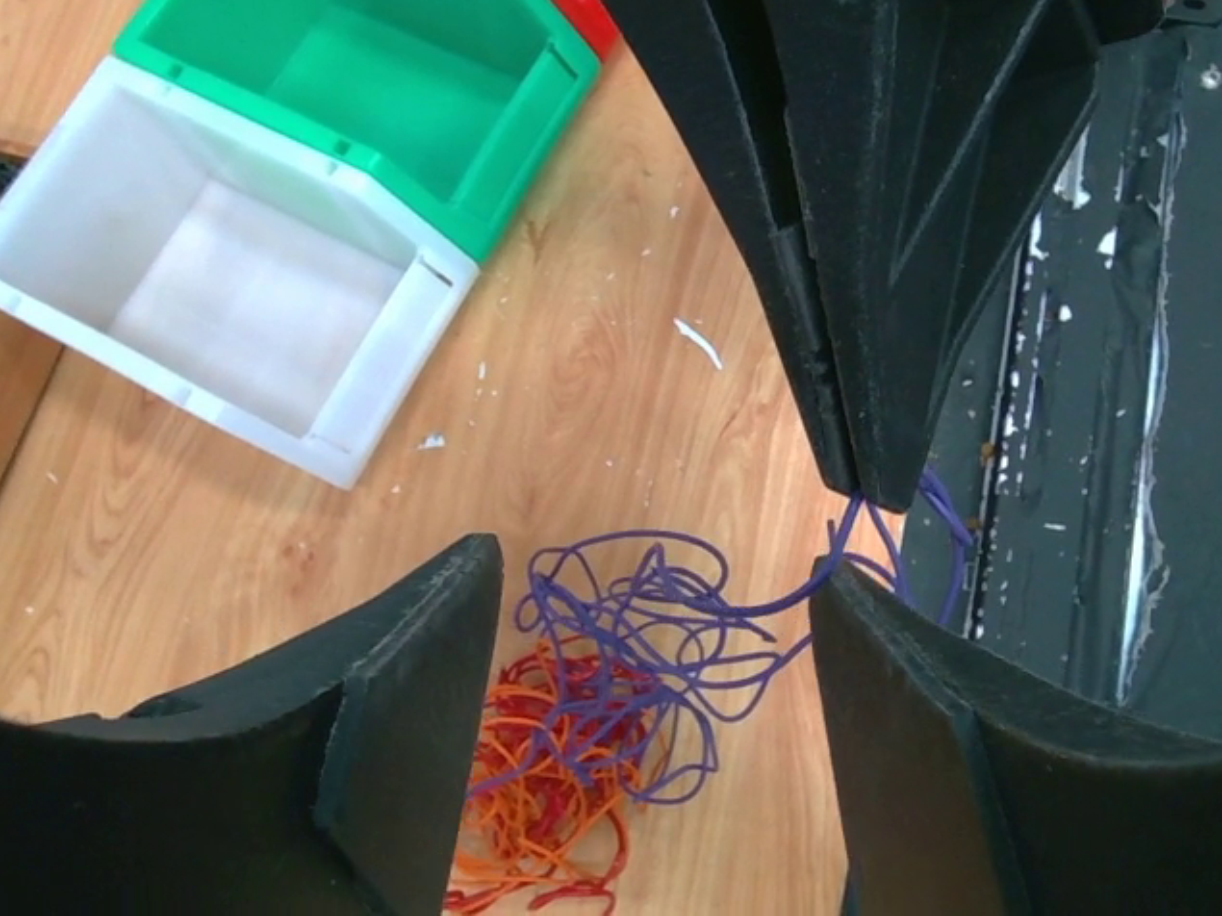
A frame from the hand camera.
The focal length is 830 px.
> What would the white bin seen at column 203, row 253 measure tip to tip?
Approximately 18.7 cm.
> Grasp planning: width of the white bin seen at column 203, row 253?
Approximately 11.9 cm.
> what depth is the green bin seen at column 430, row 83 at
Approximately 44.2 cm.
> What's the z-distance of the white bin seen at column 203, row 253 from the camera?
Approximately 42.6 cm.
